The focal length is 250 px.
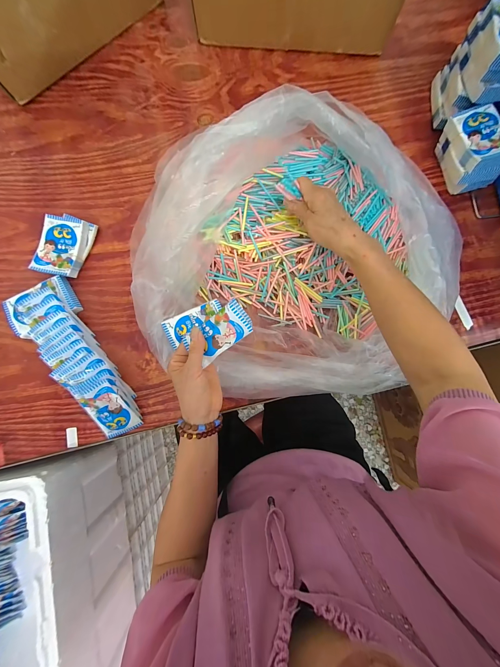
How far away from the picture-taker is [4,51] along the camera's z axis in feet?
1.399

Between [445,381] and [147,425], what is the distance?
1.464 feet

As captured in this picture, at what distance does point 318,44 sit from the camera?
50.0cm

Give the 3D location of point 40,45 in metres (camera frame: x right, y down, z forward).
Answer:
(-0.386, -0.529, 0.451)

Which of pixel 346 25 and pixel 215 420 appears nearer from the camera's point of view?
pixel 215 420

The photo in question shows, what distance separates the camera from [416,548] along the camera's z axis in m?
0.208

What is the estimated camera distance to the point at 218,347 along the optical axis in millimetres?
327

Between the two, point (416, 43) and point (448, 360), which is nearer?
point (448, 360)

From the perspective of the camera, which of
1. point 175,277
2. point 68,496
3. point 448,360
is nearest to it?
point 448,360

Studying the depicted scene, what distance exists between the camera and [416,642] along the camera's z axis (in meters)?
0.161

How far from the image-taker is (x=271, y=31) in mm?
483

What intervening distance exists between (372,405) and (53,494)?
104.5 centimetres

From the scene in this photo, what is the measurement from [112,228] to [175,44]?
1.403 ft

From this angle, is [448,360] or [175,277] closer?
[448,360]

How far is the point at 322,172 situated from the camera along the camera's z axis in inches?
17.46

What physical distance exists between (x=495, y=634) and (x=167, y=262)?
0.460m

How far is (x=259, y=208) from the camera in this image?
41.7 cm

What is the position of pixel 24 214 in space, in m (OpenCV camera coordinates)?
(-0.430, -0.226, 0.468)

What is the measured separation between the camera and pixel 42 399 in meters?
0.427

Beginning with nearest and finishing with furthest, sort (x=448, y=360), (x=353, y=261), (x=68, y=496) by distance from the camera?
(x=448, y=360) < (x=353, y=261) < (x=68, y=496)

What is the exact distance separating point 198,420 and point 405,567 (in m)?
0.241

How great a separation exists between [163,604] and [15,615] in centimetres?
60.5

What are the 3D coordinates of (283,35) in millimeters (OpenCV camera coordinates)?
(65, -589, 485)
